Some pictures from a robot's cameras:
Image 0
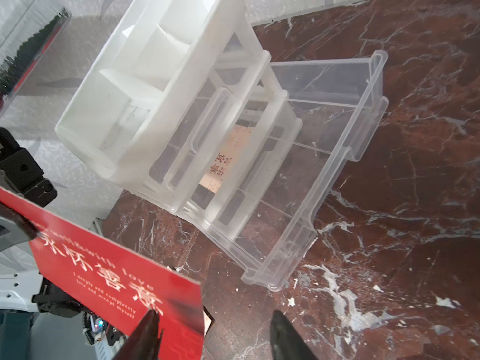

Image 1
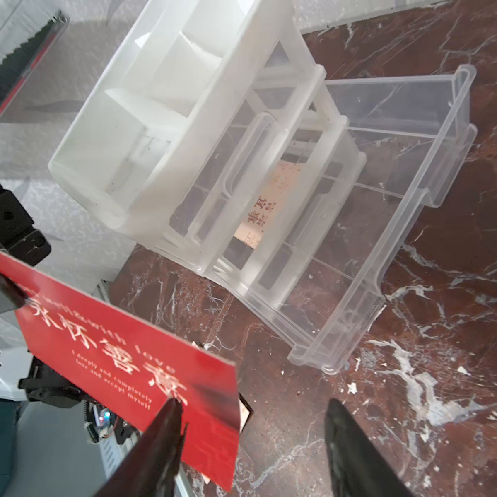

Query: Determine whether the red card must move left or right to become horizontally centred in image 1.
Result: right
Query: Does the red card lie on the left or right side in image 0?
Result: left
